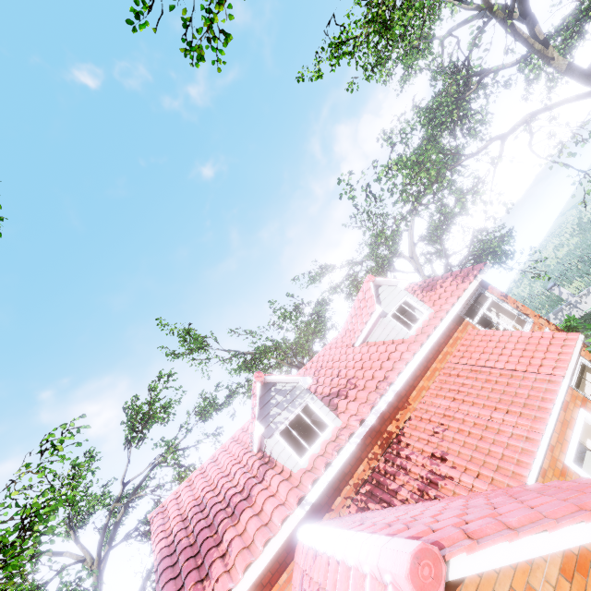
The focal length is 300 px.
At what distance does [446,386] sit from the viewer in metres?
9.50

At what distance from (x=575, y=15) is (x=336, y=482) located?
65.0 feet

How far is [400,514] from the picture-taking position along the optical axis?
4.79m

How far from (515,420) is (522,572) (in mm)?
6202

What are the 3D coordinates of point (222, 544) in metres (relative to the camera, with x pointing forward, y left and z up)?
(7.30, 1.81, -6.15)

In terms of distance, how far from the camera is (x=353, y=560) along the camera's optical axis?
317cm

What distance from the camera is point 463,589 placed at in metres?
2.36

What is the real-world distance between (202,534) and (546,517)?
27.5ft

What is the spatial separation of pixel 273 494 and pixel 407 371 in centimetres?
526

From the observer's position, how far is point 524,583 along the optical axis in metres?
2.42

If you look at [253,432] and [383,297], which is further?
[383,297]

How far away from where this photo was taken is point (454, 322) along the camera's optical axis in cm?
1158

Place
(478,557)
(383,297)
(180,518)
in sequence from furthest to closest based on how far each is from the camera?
(383,297)
(180,518)
(478,557)

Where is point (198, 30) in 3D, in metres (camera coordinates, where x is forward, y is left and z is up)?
(7.21, 2.38, 6.46)

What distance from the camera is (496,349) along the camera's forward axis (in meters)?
9.83

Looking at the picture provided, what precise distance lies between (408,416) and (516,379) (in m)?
3.22

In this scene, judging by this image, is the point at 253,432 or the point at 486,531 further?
the point at 253,432

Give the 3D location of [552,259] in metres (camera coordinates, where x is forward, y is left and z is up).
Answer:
(32.91, -28.64, 4.06)

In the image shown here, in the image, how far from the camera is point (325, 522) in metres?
6.56

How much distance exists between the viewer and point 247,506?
7.84m

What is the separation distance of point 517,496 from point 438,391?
18.0ft

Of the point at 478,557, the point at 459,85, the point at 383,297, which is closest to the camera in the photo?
the point at 478,557

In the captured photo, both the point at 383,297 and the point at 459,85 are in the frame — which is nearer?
the point at 383,297
